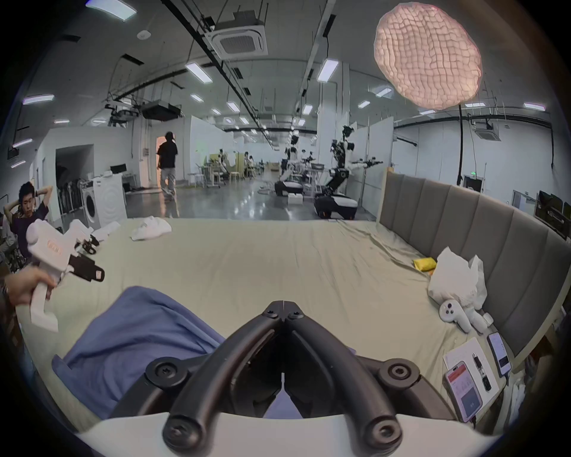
camera-to-pixel (283, 286) distance: 46.0 cm
3D distance between pixel (332, 319) and pixel (303, 146): 720.8 cm
pixel (217, 119) depth (from camera): 604.9 cm
